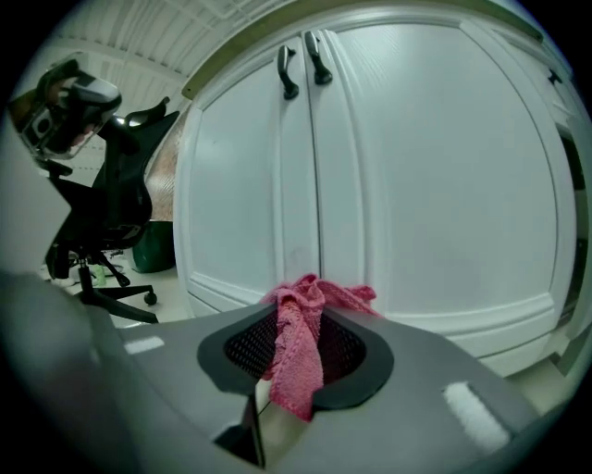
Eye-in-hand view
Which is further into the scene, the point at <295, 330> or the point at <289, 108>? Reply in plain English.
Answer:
I'd go with the point at <289, 108>.
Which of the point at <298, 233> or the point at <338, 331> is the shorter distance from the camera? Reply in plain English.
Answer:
It looks like the point at <338, 331> is nearer.
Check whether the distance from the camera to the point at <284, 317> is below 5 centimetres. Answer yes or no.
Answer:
no
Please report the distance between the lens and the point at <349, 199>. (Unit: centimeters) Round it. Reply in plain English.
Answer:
Close to 9 centimetres.
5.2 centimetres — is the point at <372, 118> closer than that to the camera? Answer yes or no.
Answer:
no
